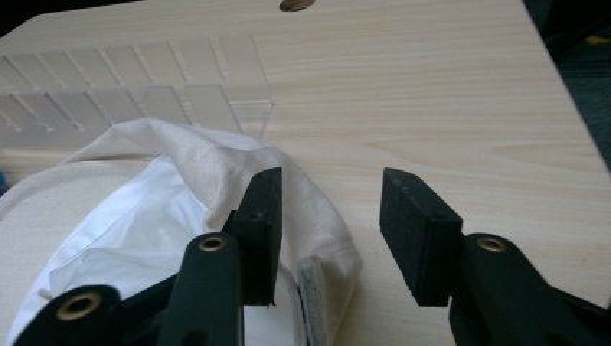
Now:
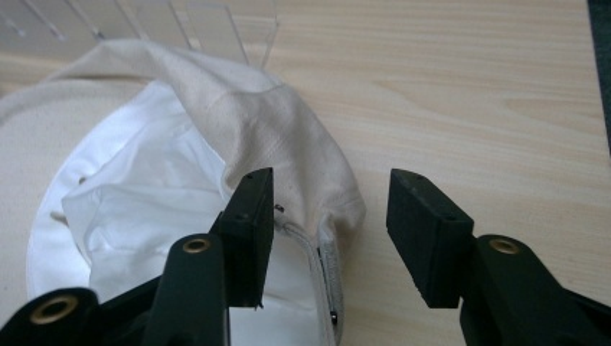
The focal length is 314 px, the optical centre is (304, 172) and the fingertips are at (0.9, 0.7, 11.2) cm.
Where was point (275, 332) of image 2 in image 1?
out of view
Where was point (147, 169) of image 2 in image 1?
[142, 238]
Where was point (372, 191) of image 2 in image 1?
[369, 246]
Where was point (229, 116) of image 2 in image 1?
[215, 164]
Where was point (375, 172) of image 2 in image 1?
[371, 227]
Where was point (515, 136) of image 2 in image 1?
[511, 180]
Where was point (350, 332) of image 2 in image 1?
out of view
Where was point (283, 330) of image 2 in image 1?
out of view
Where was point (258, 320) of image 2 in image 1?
out of view
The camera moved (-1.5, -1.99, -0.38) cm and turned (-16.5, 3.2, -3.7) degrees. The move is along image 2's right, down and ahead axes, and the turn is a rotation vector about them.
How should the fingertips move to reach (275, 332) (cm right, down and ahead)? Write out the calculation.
In image 1: out of view, so can't triangulate
Depth by eye ≈ 14.7 cm
Right of the camera = (x − centre x) × depth ÷ focal length = (275 − 304) × 14.7 ÷ 314 = -1.4 cm
Down from the camera = (y − centre y) × depth ÷ focal length = (332 − 172) × 14.7 ÷ 314 = 7.5 cm
Offset = (right, down, depth) − fingertips = (-1.4, 7.5, 14.7) − (0.9, 0.7, 11.2) = (-2.3, 6.8, 3.5) cm
Is that point where the fingertips would close? no
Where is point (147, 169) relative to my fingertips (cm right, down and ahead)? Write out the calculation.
In image 1: (142, 238)
Lens distortion: small
With the camera's turn undone = (142, 238) rotated by (16.5, -3.2, 3.7) degrees = (120, 136)
Disparity in y = 136 − 169 = -33 px
Pixels from centre = 136 − 172 = -36 px
Depth = (focal length × move down − pixels from centre × move ahead) ÷ disparity = (314 × (-1.99) − (-36) × (-0.38)) ÷ (-33) = (-624.86 − 13.68) ÷ (-33) = -638.54 ÷ (-33) = 19.3 cm
Right of the camera = (x − centre x) × depth ÷ focal length = (147 − 304) × 19.3 ÷ 314 = -9.7 cm
Down from the camera = (y − centre y) × depth ÷ focal length = (169 − 172) × 19.3 ÷ 314 = -0.2 cm
Offset = (right, down, depth) − fingertips = (-9.7, -0.2, 19.3) − (0.9, 0.7, 11.2) = (-10.6, -0.9, 8.1) cm
Is that point where the fingertips would close? no
